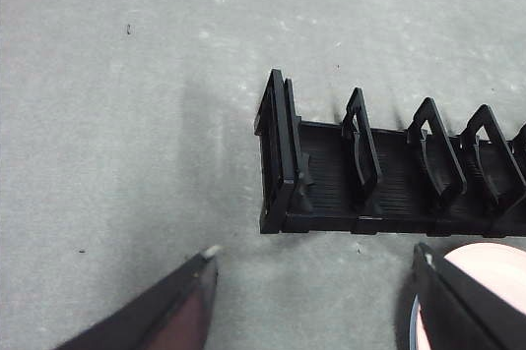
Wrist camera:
gap between jaw tips and the black plate rack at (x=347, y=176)?
Answer: I'd put it at 31 centimeters.
gap between jaw tips and the pink plate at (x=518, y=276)?
Answer: I'd put it at 35 centimeters.
